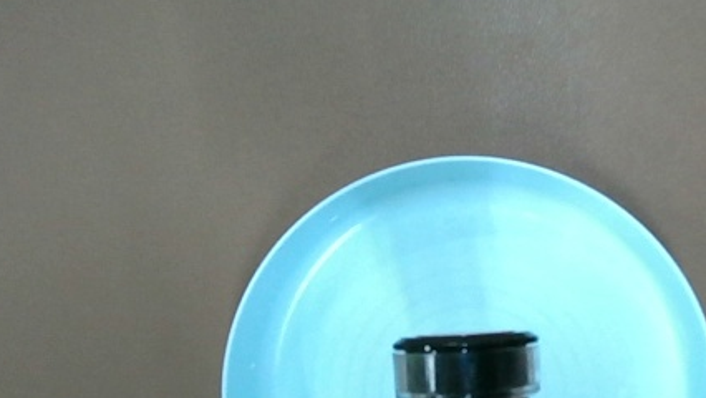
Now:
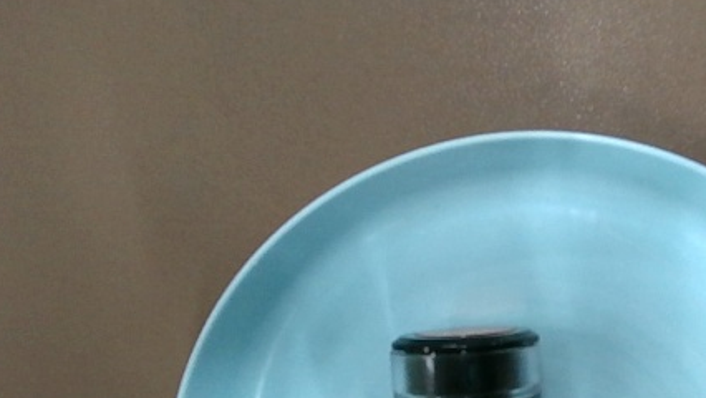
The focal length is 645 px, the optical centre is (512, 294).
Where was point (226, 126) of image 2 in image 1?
[252, 163]
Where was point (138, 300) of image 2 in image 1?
[181, 292]
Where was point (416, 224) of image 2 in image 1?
[393, 236]
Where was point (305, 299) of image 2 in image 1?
[311, 290]
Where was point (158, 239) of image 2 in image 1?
[198, 246]
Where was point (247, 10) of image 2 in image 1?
[269, 79]
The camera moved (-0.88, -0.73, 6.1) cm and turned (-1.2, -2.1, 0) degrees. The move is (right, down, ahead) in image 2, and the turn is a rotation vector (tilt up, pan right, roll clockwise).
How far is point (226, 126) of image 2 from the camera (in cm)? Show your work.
Match in image 1: (252, 163)
Lens distortion: small
Without the rotation = (252, 163) rotated by (1.2, 2.1, 0) degrees = (278, 151)
Parallax in x = 278 - 226 = 52 px
Pixels from centre = 278 - 512 = -234 px
Depth = (focal length * move right - pixels from centre * move ahead) / parallax = (645 * (-0.88) - (-234) * 6.1) / 52 = (-567.6 - (-1427.4)) / 52 = 859.8 / 52 = 16.5 cm
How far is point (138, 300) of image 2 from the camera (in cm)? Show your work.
Match in image 1: (181, 292)
Lens distortion: small
Without the rotation = (181, 292) rotated by (1.2, 2.1, 0) degrees = (210, 279)
Parallax in x = 210 - 138 = 72 px
Pixels from centre = 210 - 512 = -302 px
Depth = (focal length * move right - pixels from centre * move ahead) / parallax = (645 * (-0.88) - (-302) * 6.1) / 72 = (-567.6 - (-1842.2)) / 72 = 1274.6 / 72 = 17.7 cm
